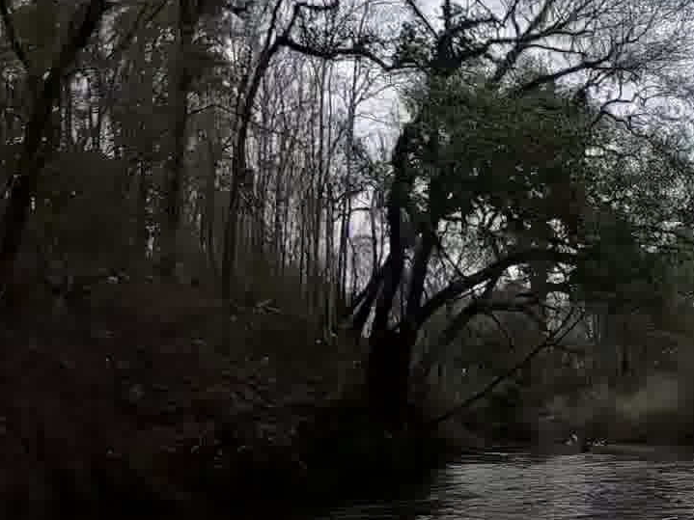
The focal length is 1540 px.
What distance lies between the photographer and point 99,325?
2769cm

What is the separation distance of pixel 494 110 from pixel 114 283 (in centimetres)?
716

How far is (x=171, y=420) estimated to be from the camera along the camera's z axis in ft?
86.8

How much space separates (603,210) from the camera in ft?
99.3

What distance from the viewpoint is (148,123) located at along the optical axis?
3250 cm

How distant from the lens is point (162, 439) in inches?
1017

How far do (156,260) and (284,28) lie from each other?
218 inches

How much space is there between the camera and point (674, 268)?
31720 mm

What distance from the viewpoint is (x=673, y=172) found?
103 ft

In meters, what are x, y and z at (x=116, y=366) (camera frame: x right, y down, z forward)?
(-3.27, 1.76, 27.01)

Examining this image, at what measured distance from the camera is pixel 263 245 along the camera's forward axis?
42676mm

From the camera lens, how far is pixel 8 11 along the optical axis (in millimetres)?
26370

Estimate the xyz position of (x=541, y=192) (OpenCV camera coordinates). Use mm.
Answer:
(3784, -1312, 29682)

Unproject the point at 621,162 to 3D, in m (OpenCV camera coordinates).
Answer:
(5.51, -2.01, 30.96)
